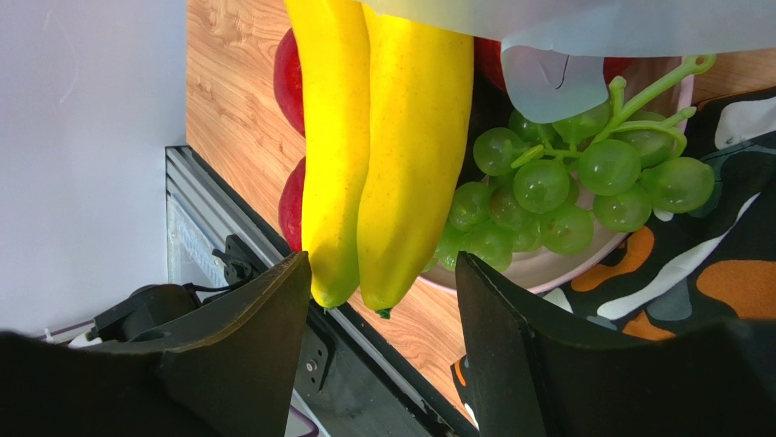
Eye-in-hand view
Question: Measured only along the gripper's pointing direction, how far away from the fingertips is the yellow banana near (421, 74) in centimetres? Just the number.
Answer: 3.2

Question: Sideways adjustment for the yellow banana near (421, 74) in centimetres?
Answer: 1.3 right

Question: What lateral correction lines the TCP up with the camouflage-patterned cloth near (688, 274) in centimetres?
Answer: 10.8 right

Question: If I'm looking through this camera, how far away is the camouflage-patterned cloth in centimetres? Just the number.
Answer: 13.6

